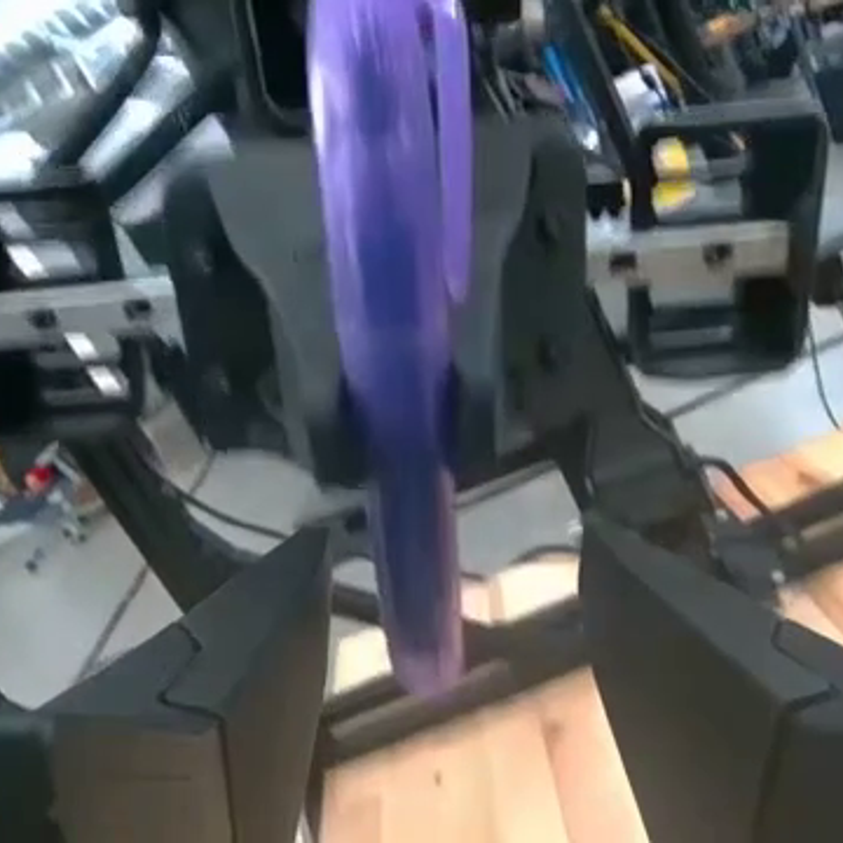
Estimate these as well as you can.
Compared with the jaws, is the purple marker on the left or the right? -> Relative to the end effector, the purple marker falls on the left.
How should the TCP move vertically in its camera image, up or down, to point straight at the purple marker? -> In my own camera frame, to point at the purple marker I have to go up.
